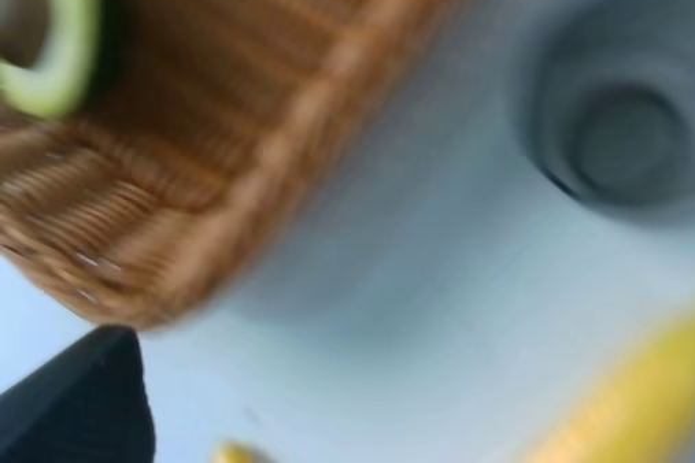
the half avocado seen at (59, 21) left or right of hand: left
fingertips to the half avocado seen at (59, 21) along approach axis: 21.6 cm
